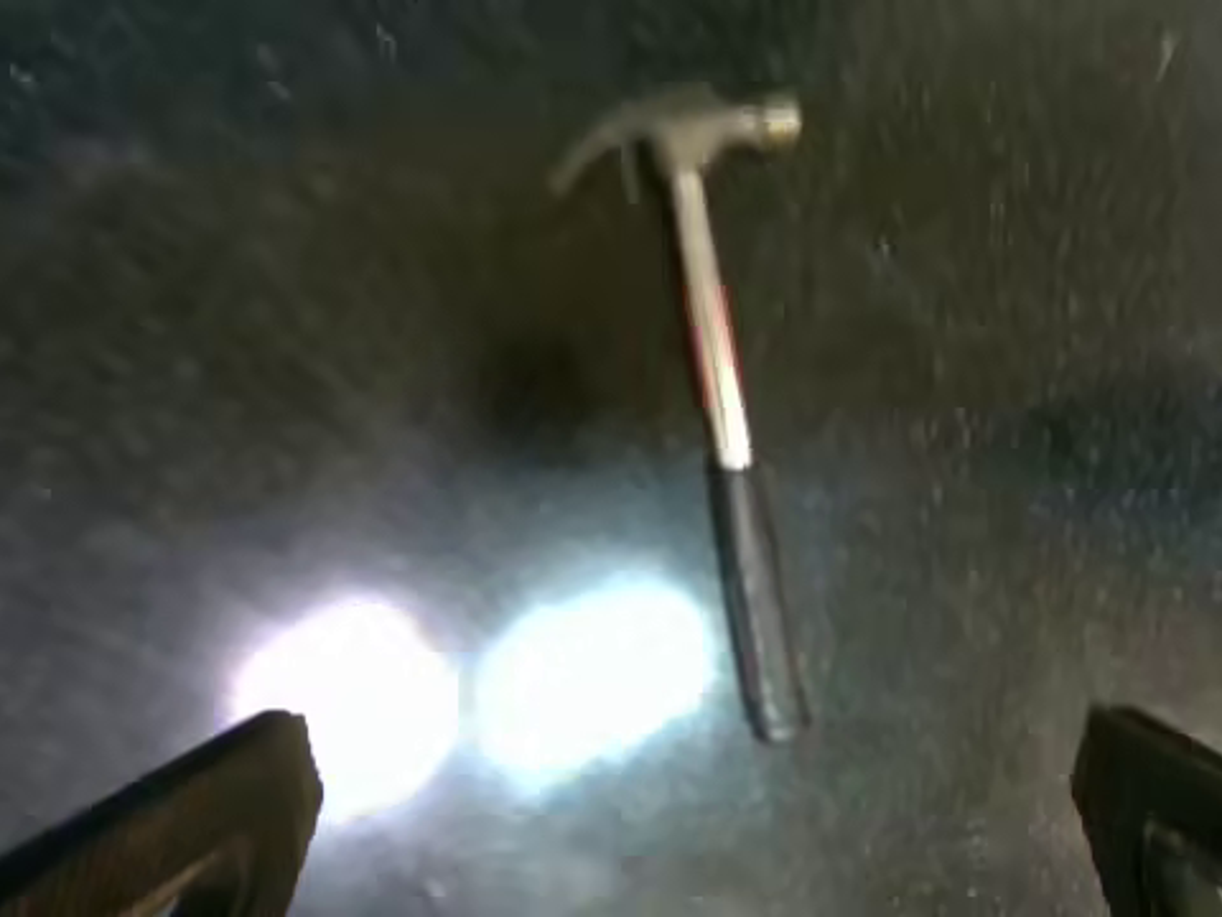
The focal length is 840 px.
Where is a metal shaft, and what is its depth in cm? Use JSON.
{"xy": [706, 289], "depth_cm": 22.5}
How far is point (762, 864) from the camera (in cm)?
25.6
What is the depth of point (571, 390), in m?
0.230
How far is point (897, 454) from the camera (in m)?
0.253
